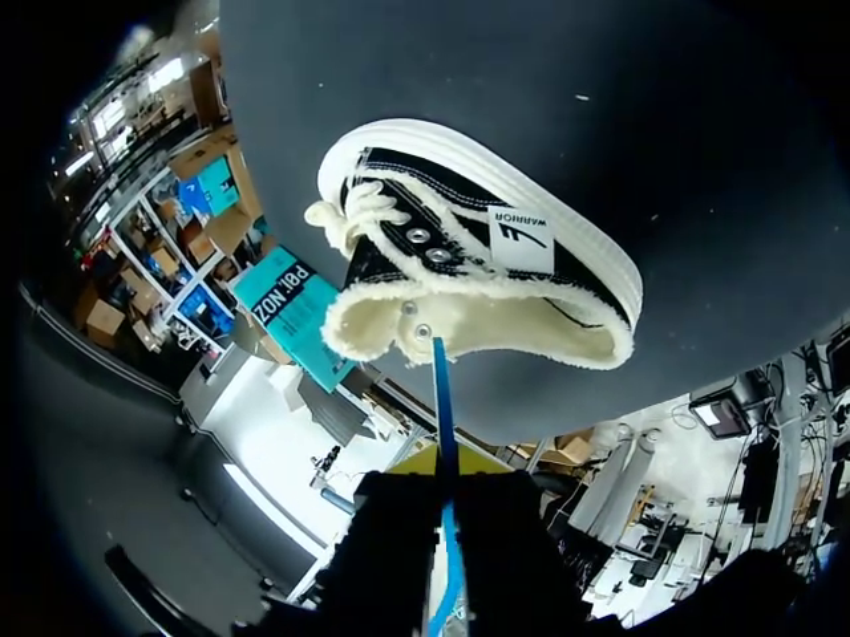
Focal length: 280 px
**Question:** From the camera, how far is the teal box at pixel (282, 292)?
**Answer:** around 470 millimetres

